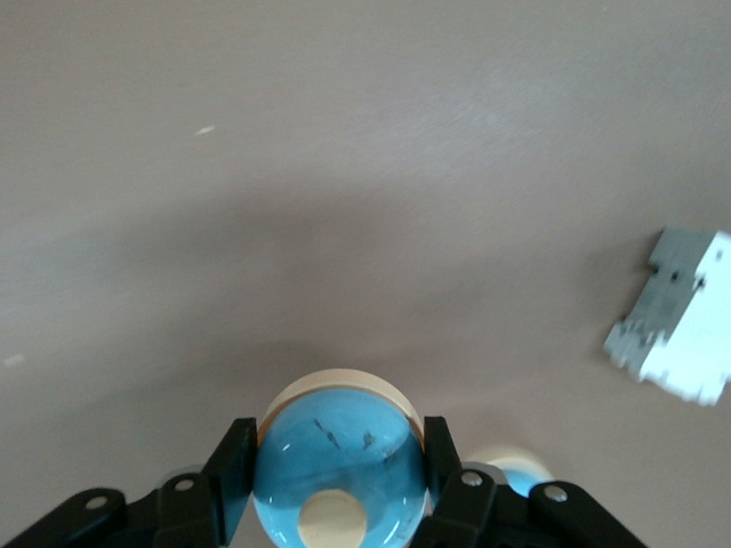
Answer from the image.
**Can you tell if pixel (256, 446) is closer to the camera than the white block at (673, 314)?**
yes

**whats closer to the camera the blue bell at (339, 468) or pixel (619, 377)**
The nearer one is the blue bell at (339, 468).

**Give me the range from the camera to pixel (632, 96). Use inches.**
I'd say 8.6 inches.

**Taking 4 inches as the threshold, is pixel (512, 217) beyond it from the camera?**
yes

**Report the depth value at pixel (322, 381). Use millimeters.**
152 millimeters.

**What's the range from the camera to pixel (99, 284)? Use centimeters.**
It's 23.7 centimeters away.

